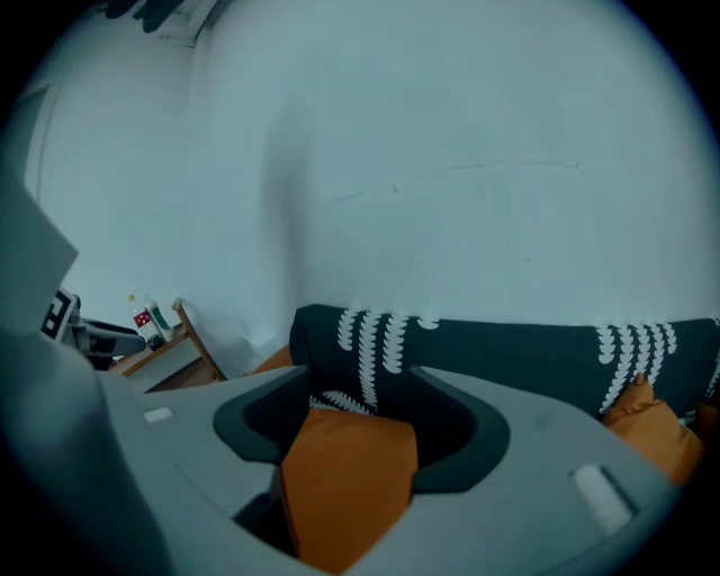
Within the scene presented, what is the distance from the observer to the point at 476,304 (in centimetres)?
28.7

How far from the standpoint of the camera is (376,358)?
0.373m

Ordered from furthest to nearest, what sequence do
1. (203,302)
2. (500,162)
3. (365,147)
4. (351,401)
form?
(203,302) → (351,401) → (365,147) → (500,162)

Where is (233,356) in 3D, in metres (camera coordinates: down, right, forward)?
(0.457, -0.809, 0.893)

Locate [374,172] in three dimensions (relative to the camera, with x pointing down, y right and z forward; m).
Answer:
(-0.213, 0.027, 0.289)

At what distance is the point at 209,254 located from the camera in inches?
29.27

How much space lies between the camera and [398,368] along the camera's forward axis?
0.344 meters

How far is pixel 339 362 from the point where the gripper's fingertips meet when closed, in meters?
0.368

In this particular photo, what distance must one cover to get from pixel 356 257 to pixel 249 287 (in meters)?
0.653

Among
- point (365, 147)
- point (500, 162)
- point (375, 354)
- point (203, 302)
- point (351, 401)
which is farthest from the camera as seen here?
point (203, 302)

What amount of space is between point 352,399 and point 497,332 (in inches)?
16.11

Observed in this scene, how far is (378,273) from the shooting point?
37.5 centimetres

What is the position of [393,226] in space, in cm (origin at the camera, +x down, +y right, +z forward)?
(-11.2, 6.4, 31.7)

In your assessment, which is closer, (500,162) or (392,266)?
(500,162)

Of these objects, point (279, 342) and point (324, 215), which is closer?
point (324, 215)

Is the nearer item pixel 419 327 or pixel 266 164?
pixel 419 327

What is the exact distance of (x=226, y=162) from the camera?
48.5cm

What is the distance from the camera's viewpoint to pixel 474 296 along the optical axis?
286mm

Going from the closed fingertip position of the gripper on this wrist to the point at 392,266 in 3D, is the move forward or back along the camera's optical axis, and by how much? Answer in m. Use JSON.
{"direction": "forward", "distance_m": 0.245}

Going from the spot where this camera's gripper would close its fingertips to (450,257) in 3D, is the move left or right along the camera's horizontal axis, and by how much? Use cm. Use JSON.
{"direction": "right", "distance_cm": 17.0}

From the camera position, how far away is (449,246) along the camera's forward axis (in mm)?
279

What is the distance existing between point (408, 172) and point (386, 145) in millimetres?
67

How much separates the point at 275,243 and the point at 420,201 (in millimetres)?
454

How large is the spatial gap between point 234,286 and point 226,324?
0.268 meters

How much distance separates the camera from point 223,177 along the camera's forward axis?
53.0 cm

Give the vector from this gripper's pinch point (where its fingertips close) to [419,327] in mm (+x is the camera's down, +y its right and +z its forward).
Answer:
(37, 129, 230)

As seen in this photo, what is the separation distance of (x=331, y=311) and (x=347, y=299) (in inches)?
2.32
